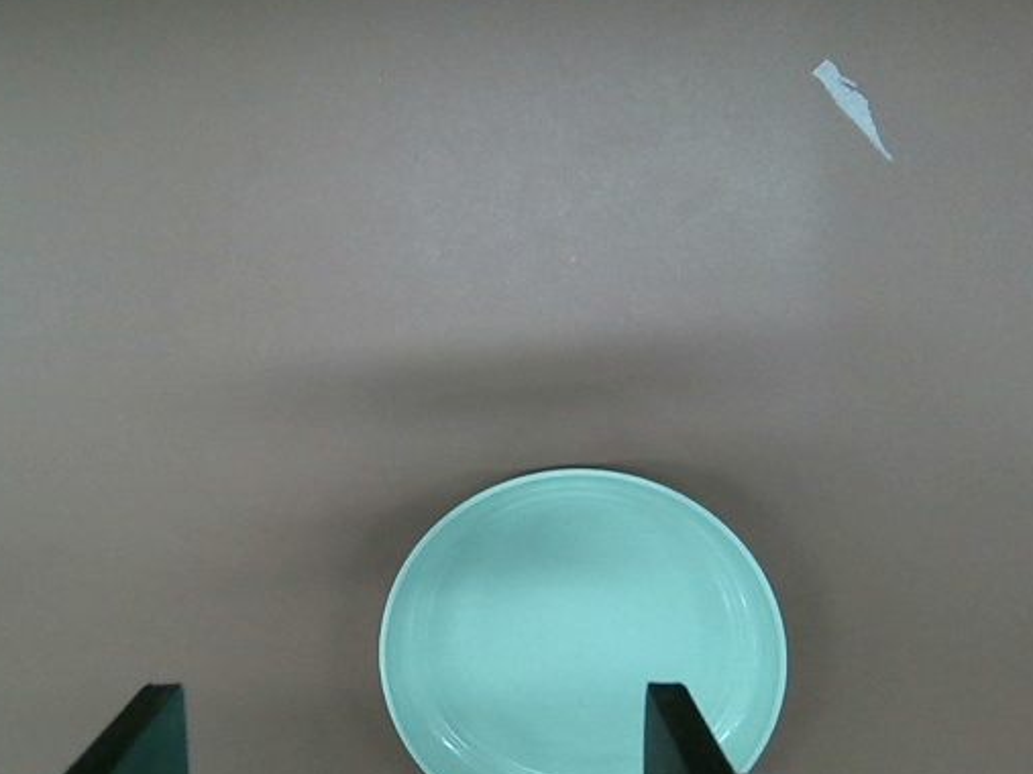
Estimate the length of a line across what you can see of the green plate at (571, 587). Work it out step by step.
Actual span ~ 19.8 cm
Opposite edges: (420, 763), (740, 543)
Apparent span = sqrt((740 - 420)**2 + (763 - 543)**2) = 388 px
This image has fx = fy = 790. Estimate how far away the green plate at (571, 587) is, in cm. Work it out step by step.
Depth = focal length * actual span / apparent span = 790 * 19.8 / 388 = 40.3 cm
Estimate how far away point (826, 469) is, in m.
0.383
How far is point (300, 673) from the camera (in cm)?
43.0
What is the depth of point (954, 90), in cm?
35.1
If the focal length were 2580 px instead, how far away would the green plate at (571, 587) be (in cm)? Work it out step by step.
Depth = focal length * actual span / apparent span = 2580 * 19.8 / 388 = 131.7 cm
